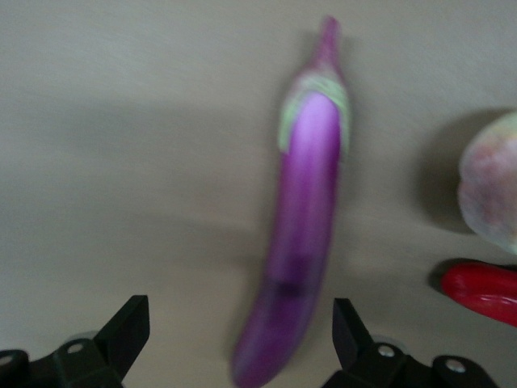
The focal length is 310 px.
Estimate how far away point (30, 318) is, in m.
0.279
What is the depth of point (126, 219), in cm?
23.7
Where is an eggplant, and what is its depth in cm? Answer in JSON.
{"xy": [308, 210], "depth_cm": 17.8}
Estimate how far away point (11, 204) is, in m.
0.250
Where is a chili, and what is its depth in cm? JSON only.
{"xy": [483, 291], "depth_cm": 19.3}
